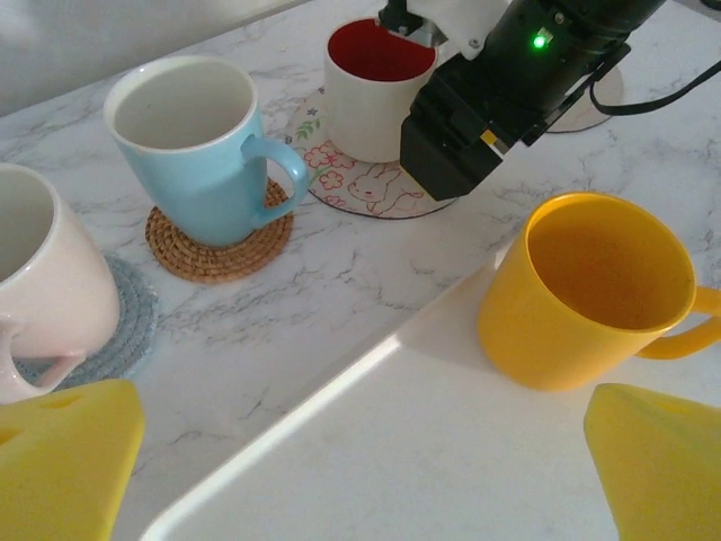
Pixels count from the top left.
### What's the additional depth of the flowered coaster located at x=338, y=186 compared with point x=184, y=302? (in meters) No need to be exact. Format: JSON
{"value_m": 0.06}

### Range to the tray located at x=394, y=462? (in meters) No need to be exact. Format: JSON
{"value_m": 0.25}

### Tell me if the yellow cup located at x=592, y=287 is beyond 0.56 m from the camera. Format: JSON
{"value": false}

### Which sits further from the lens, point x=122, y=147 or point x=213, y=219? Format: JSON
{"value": "point x=213, y=219"}

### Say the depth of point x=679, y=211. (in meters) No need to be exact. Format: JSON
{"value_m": 0.36}

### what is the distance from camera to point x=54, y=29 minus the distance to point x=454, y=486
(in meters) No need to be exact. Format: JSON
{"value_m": 0.14}

